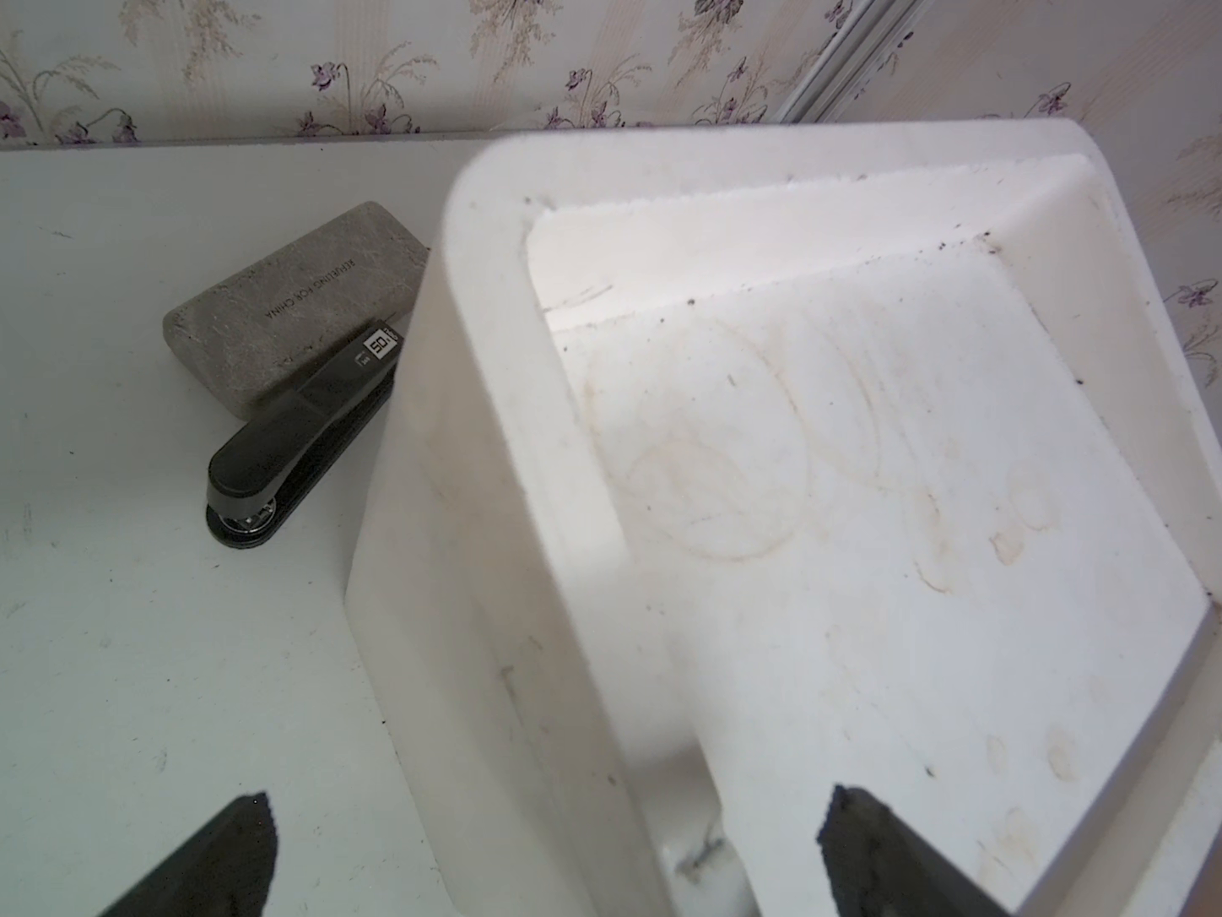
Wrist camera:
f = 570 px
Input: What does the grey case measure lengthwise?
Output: 16.1 cm, roughly.
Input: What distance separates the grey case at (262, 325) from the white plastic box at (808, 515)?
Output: ~31.3 cm
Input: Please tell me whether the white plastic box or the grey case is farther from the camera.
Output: The grey case is the more distant one.
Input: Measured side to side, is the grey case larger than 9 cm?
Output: nope
